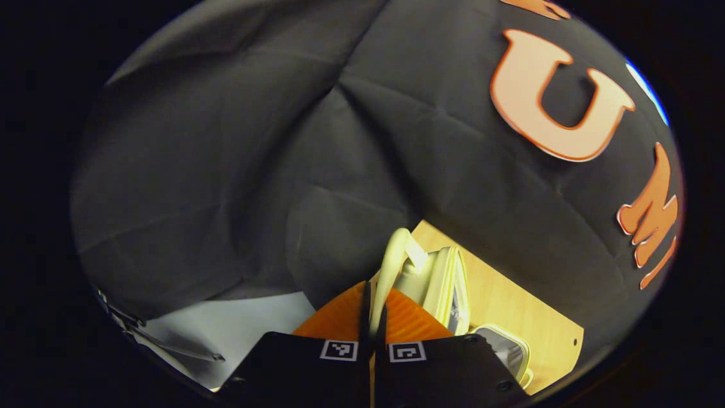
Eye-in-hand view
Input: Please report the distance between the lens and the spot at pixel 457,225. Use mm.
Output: ~583 mm
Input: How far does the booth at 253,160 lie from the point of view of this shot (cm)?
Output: ~44 cm
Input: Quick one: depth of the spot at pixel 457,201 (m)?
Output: ~0.55 m
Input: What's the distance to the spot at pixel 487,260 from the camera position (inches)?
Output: ~23 in
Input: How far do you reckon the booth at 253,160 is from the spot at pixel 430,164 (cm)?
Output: ~47 cm
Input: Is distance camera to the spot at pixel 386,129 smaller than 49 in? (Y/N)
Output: Y
